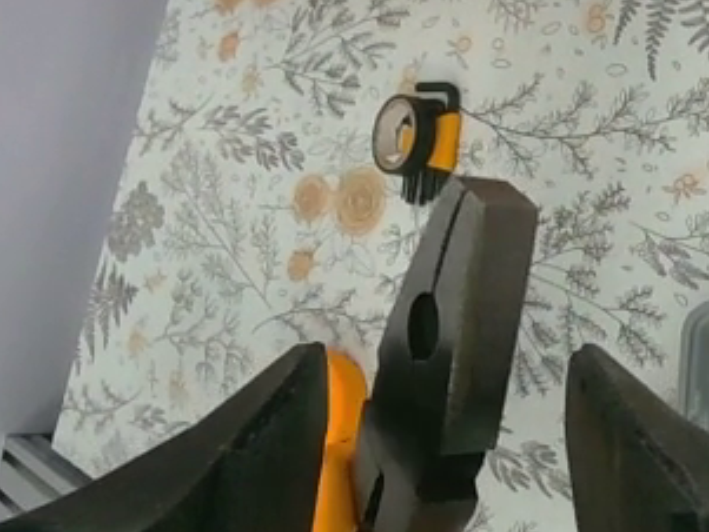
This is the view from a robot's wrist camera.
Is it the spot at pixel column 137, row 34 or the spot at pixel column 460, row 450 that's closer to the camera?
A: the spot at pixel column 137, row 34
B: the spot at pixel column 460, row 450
B
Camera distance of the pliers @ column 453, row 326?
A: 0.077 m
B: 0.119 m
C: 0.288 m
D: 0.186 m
B
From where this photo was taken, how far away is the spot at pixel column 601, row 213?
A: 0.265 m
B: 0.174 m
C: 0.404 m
C
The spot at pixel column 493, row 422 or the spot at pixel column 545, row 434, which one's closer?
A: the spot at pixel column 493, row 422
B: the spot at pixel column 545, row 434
A
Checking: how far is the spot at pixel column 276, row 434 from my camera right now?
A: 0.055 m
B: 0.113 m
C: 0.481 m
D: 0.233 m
B
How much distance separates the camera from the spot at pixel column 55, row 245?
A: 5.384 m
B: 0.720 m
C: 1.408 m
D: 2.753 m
B
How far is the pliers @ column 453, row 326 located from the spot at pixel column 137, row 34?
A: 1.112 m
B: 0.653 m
B
